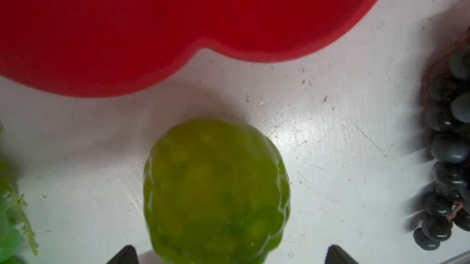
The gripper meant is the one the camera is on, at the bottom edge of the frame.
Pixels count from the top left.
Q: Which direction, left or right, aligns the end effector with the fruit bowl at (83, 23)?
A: left
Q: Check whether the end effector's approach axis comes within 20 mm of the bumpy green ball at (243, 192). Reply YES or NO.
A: NO
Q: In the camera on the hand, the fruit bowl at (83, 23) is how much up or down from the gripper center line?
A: 88 mm up
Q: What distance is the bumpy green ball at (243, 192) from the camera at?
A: approximately 86 mm
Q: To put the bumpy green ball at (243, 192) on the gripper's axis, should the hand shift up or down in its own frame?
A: up
